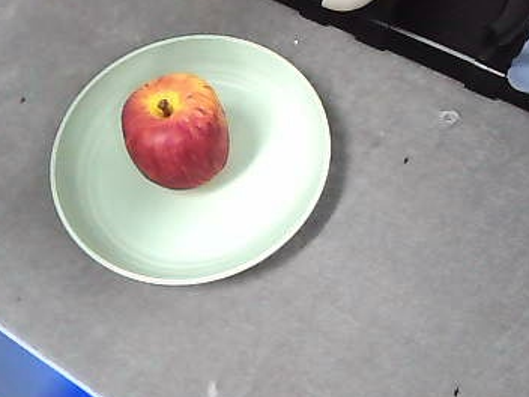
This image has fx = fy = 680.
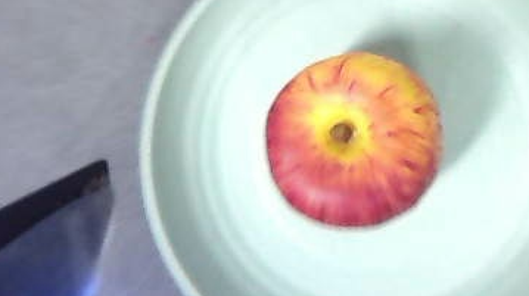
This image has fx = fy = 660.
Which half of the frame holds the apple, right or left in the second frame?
right
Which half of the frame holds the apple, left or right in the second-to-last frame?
left
